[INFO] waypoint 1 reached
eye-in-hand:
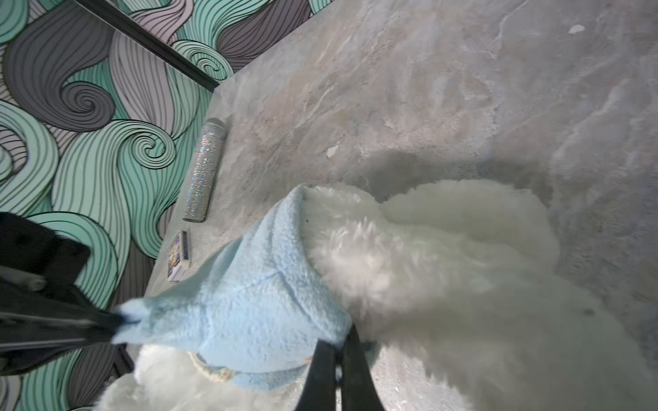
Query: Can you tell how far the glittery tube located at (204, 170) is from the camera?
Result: 50.6 cm
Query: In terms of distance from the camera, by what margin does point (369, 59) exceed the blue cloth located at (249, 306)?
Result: 23.1 cm
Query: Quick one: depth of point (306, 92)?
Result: 40.0 cm
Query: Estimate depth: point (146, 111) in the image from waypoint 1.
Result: 64.1 cm
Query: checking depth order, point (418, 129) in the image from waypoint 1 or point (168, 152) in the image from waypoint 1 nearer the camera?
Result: point (418, 129) in the image from waypoint 1
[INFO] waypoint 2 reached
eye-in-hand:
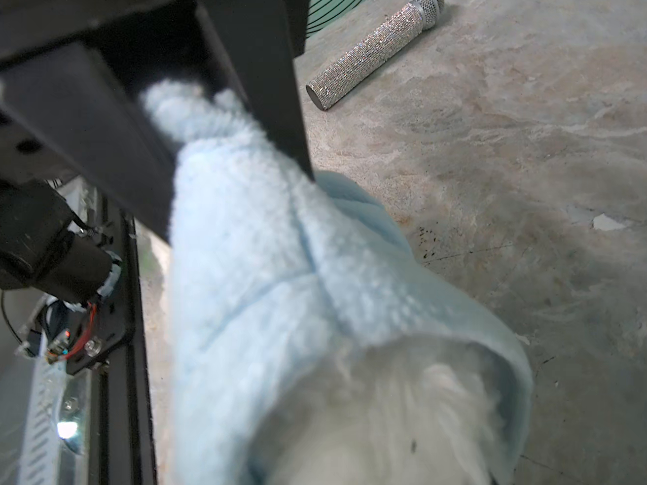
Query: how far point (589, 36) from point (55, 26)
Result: 48.5 cm
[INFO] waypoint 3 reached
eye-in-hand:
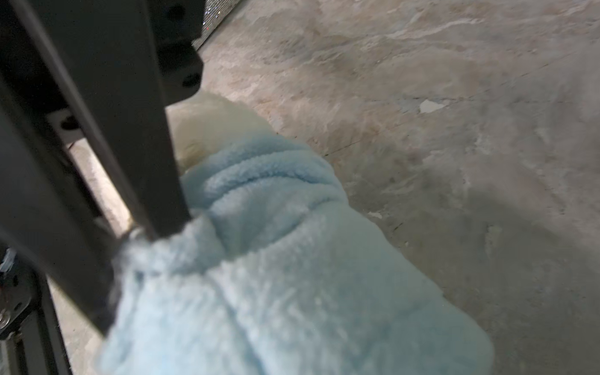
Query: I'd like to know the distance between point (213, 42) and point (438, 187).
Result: 36.9 cm
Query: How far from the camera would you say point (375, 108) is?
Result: 29.1 cm
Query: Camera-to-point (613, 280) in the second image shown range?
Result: 21.9 cm
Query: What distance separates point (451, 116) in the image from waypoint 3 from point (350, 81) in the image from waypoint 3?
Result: 10.7 cm
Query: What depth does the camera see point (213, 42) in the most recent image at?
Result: 42.7 cm
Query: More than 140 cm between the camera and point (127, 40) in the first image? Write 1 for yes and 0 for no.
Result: 0
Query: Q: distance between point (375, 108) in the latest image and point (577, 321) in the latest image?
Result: 20.5 cm
